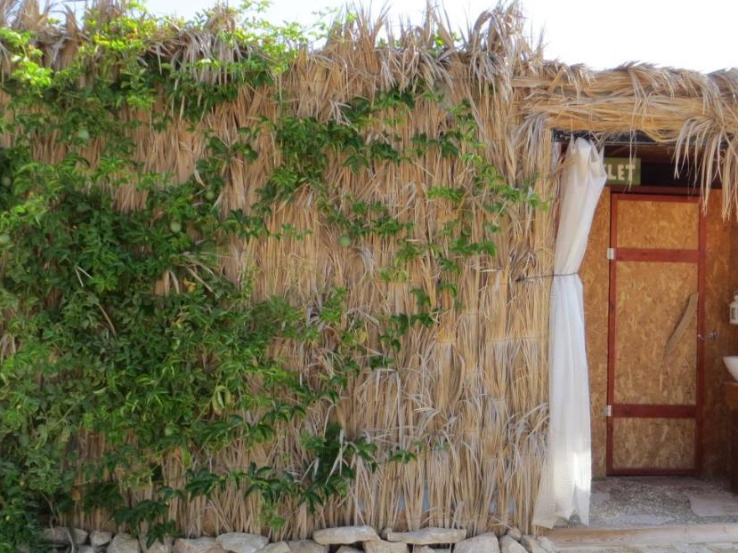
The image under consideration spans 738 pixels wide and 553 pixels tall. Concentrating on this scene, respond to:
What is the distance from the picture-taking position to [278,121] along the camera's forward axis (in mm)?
3709

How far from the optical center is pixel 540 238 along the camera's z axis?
160 inches

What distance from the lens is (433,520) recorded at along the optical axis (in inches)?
153

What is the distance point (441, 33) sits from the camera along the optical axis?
3.89 m

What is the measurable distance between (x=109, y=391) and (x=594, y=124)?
2973mm

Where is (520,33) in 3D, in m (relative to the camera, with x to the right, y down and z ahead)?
(0.79, -1.29, 3.97)

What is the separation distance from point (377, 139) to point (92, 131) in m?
1.46

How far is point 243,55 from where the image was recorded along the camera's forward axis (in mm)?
3655

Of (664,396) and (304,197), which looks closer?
(304,197)

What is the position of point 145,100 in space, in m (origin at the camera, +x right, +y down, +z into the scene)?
(-1.07, -0.84, 3.42)

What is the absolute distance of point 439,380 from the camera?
391 centimetres

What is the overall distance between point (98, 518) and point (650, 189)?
4.71m

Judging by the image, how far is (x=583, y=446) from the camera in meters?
4.08

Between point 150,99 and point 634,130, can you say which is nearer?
point 150,99

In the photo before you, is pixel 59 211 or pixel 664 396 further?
pixel 664 396

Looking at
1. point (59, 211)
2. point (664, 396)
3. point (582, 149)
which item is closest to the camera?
point (59, 211)

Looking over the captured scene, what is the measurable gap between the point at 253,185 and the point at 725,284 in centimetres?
423

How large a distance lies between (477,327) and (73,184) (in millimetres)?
2214

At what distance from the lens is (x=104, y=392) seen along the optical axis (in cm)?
335

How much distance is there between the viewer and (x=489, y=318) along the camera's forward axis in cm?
399

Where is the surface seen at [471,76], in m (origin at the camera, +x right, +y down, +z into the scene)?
(0.53, -1.06, 3.94)

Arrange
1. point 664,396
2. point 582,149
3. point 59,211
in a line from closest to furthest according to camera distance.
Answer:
point 59,211 < point 582,149 < point 664,396

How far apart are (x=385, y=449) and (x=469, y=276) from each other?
102cm
